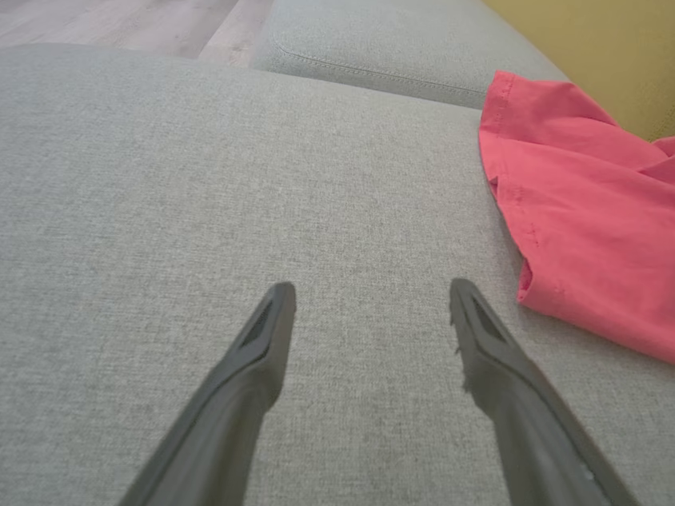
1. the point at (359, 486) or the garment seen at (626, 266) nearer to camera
point at (359, 486)
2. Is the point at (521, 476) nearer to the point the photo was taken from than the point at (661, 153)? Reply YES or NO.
YES.
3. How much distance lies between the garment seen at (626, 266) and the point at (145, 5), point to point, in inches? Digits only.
75.3
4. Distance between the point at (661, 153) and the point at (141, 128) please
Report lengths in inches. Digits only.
14.5
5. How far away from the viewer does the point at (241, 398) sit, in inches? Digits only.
2.9
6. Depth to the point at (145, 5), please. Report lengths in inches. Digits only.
61.8
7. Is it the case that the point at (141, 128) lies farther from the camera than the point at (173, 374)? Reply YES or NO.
YES.
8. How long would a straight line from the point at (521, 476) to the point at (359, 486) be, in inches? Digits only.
3.2
